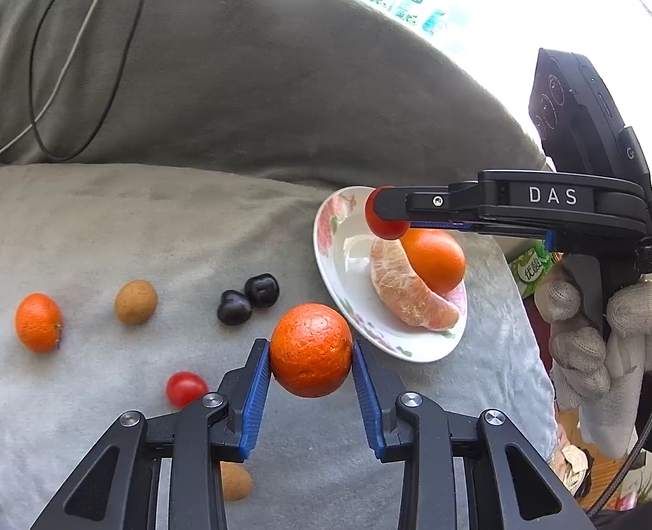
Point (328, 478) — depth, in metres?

approximately 0.151 m

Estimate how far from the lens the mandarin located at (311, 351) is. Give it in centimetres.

approximately 9.9 cm

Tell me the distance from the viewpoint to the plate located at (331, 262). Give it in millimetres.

approximately 223 mm

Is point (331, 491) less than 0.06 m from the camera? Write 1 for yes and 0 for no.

0

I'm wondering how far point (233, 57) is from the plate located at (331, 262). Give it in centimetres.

approximately 18.7 cm

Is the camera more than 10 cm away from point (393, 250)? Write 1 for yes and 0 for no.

1

